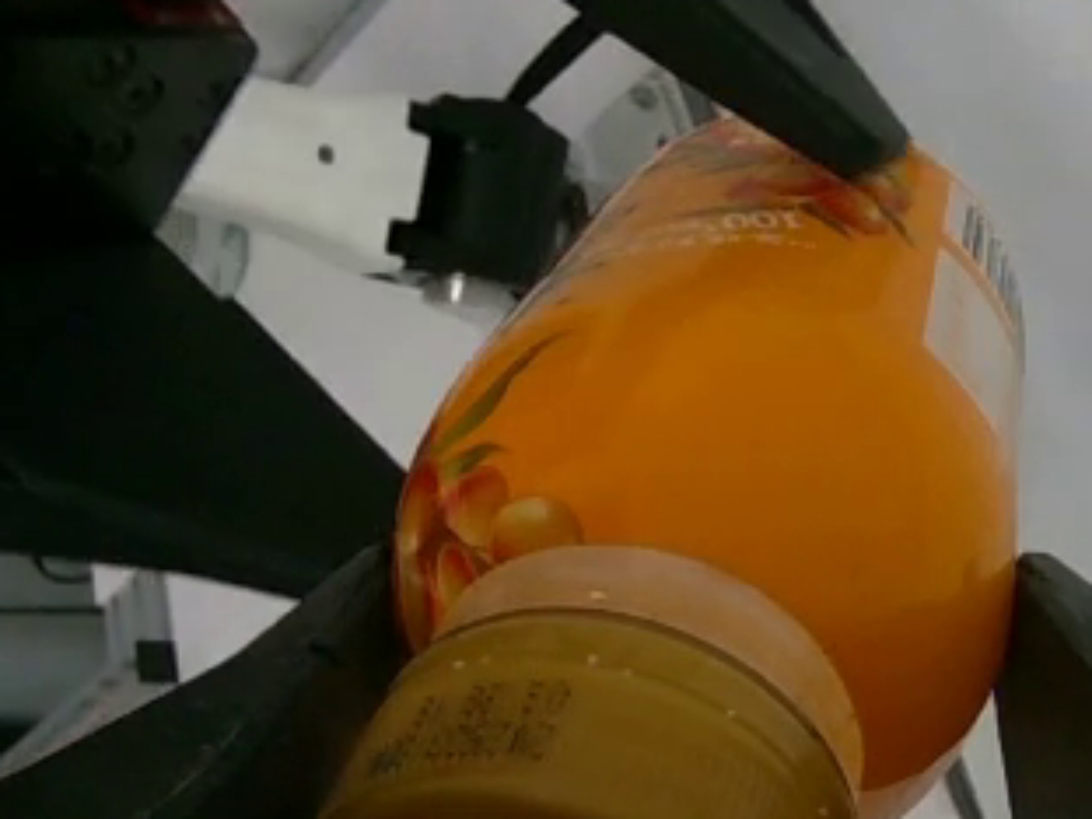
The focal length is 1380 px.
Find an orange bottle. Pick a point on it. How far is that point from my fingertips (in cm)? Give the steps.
Where the fingertips would meet: at (709, 578), depth ≈ 14.9 cm
Orange bottle: at (715, 481), depth ≈ 11.9 cm
Ahead = object depth − fingertip depth = 11.9 − 14.9 = -3.0 cm
Right of the fingertips ≈ 0.1 cm
Down from the fingertips ≈ -1.3 cm
Total distance = √(ahead² + right² + down²) = √((-3.0)² + 0.1² + (-1.3)²) = 3.3 cm
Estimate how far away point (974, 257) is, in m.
0.166
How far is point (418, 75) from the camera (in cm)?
81.2
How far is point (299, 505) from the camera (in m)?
0.185
